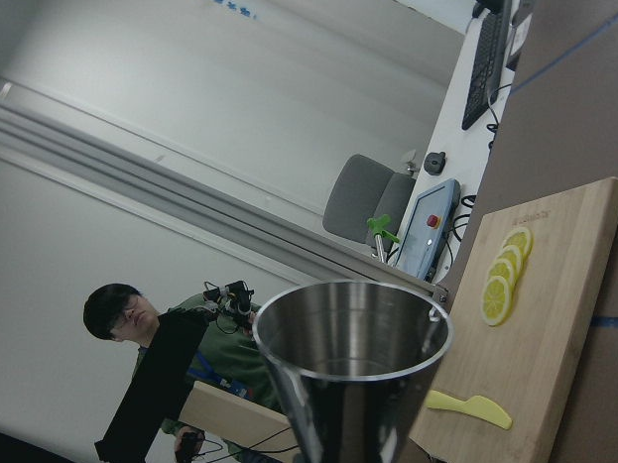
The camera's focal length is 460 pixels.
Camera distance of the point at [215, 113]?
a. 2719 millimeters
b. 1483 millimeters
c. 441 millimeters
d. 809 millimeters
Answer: a. 2719 millimeters
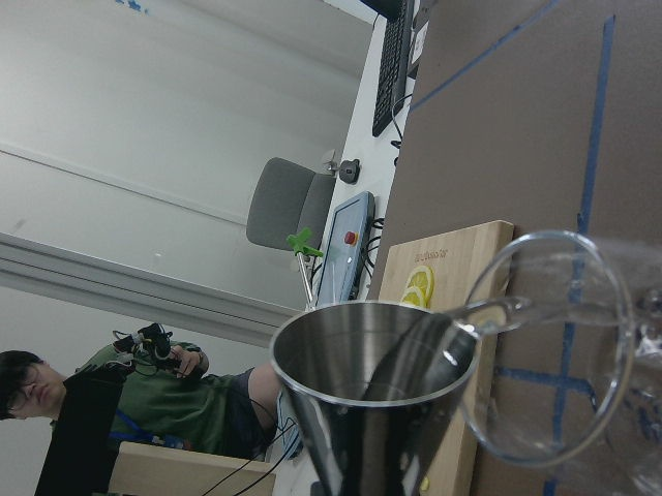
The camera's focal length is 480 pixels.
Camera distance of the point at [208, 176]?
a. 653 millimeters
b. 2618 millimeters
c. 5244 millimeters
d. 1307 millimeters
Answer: b. 2618 millimeters
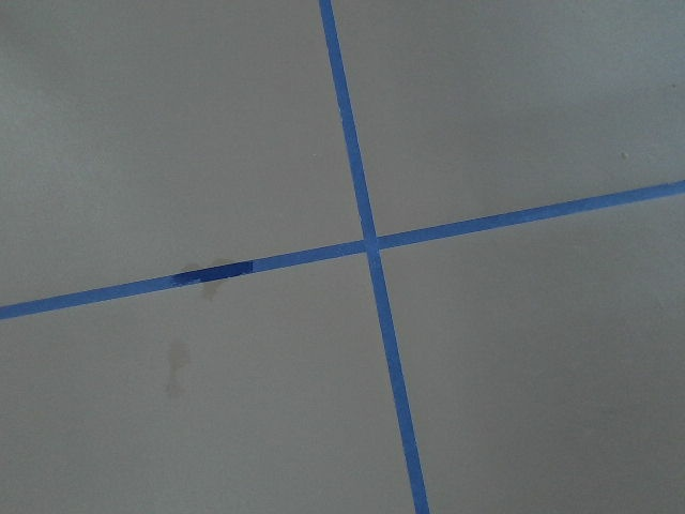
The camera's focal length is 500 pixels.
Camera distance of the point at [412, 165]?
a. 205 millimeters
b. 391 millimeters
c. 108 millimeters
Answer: b. 391 millimeters
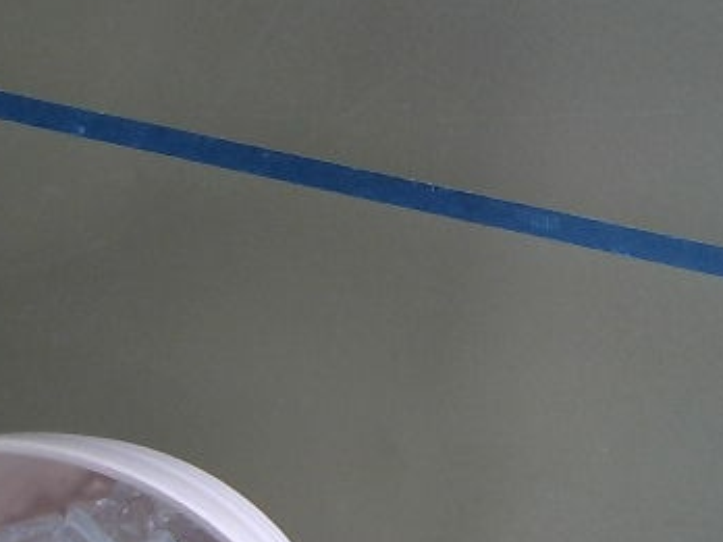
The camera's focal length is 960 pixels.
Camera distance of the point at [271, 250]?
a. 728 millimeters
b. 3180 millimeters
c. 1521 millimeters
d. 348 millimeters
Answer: d. 348 millimeters
